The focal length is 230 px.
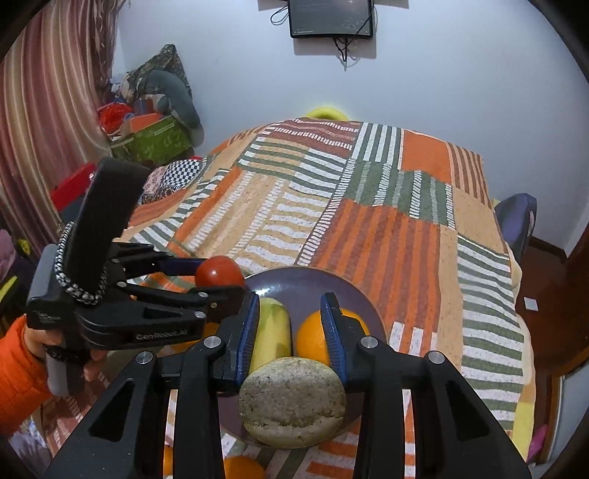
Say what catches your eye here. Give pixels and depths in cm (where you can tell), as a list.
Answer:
- orange sleeve [18,368]
- screen [329,18]
- red fruit [218,274]: 19.6 cm
- plate [305,283]: 25.1 cm

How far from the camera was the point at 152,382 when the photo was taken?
5.5 centimetres

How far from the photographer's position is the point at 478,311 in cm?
19.8

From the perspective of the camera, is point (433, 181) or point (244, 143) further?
point (244, 143)

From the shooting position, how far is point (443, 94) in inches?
28.84

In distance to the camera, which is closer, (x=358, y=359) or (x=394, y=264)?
(x=358, y=359)

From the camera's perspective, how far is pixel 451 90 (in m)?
0.692

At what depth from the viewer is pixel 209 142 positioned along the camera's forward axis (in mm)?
1458

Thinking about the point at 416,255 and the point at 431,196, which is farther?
the point at 431,196

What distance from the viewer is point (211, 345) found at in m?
0.074

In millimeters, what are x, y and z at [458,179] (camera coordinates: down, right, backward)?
(-132, 351, -358)

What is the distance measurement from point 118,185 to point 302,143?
406mm

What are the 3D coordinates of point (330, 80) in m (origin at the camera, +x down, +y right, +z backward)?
(-0.832, 0.217, -0.926)

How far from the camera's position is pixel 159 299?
0.132 m

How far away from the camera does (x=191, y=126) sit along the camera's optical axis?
1.314 meters

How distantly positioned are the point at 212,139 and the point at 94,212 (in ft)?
5.237

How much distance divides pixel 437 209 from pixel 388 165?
131mm

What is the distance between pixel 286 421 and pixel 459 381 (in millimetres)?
60
